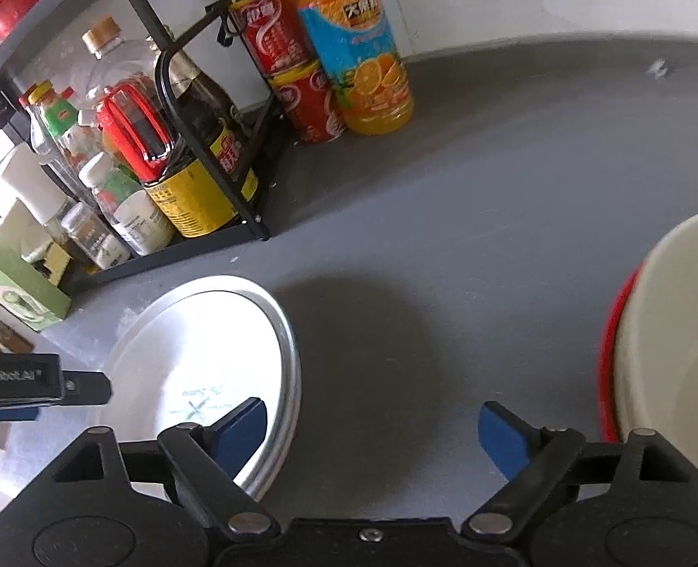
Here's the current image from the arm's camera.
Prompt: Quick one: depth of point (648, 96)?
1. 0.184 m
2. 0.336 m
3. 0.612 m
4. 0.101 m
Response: 2. 0.336 m

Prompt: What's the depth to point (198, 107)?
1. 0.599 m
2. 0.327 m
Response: 2. 0.327 m

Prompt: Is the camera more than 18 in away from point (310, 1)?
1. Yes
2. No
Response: 2. No

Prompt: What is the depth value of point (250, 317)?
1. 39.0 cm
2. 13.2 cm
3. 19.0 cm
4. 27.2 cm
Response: 4. 27.2 cm

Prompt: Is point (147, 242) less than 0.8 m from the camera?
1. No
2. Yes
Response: 2. Yes

